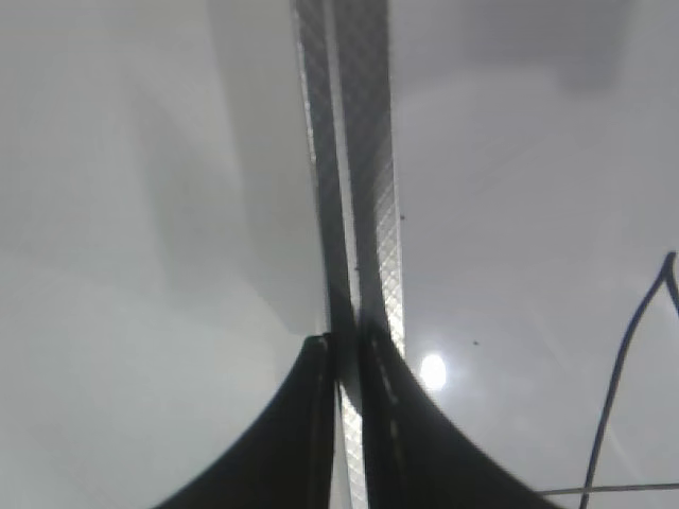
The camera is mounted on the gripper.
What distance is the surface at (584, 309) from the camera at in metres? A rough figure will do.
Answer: 0.21
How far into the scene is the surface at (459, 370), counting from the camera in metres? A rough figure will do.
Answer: 0.21
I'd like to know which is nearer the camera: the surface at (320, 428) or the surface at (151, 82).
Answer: surface at (320, 428)
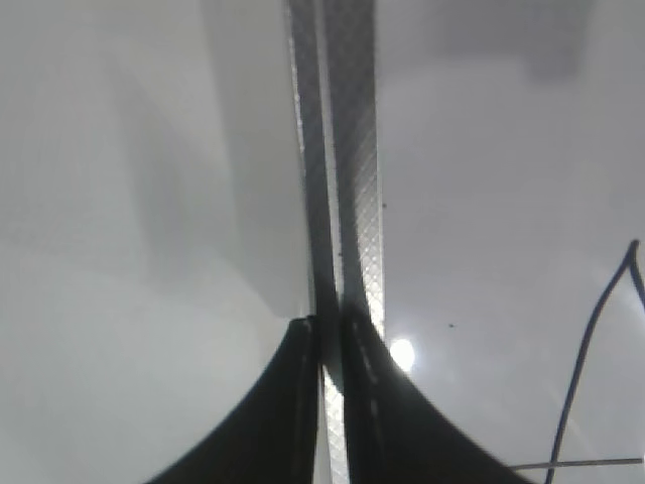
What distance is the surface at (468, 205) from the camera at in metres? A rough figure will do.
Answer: 0.17
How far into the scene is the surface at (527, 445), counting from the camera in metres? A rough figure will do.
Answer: 0.22
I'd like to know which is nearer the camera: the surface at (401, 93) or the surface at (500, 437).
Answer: surface at (401, 93)
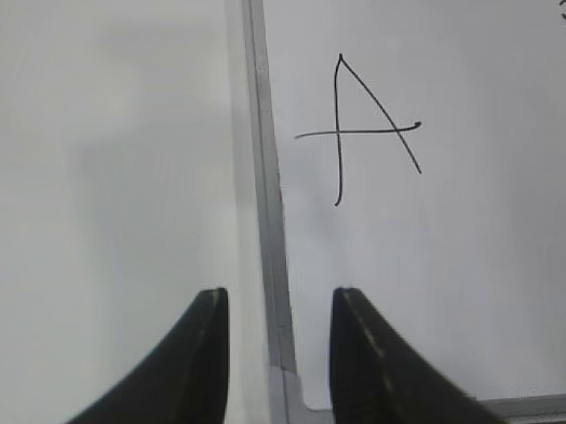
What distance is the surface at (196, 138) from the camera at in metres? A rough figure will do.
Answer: 0.47
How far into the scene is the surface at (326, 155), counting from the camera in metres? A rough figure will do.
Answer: 0.46
